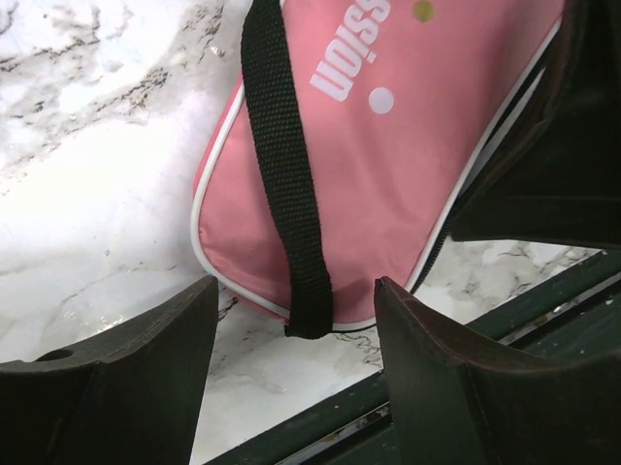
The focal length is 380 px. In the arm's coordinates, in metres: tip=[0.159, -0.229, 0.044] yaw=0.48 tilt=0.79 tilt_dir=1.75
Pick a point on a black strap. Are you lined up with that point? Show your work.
Black strap: pixel (266, 65)
Where the gripper would land if lowered vertically: (296, 285)
Offset right in the image: about -0.010 m
Offset up in the image: about 0.082 m
Image right, in the arm's axes = (cos(yaw), sin(yaw)) = (cos(0.48), sin(0.48)) = (0.887, 0.462)
Image up, in the arm's axes = (-sin(yaw), cos(yaw)) = (-0.462, 0.887)
Move = offset right * image right + offset up * image up = -0.010 * (0.887, 0.462) + 0.082 * (-0.462, 0.887) = (-0.047, 0.068) m
New position = tip + move = (0.159, -0.229) + (-0.047, 0.068) = (0.112, -0.161) m
Distance to move = sqrt((-0.047)^2 + 0.068^2) = 0.083 m
Lined up (within 0.02 m)? 0.083 >= 0.02, so no
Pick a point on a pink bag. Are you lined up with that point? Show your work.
Pink bag: pixel (363, 113)
Where the gripper would land if lowered vertically: (296, 285)
Offset right in the image: about 0.027 m
Offset up in the image: about 0.066 m
Image right, in the arm's axes = (cos(yaw), sin(yaw)) = (cos(0.48), sin(0.48)) = (0.887, 0.462)
Image up, in the arm's axes = (-sin(yaw), cos(yaw)) = (-0.462, 0.887)
Move = offset right * image right + offset up * image up = 0.027 * (0.887, 0.462) + 0.066 * (-0.462, 0.887) = (-0.007, 0.071) m
New position = tip + move = (0.159, -0.229) + (-0.007, 0.071) = (0.152, -0.158) m
Distance to move = sqrt((-0.007)^2 + 0.071^2) = 0.071 m
Lined up (within 0.02 m)? 0.071 >= 0.02, so no
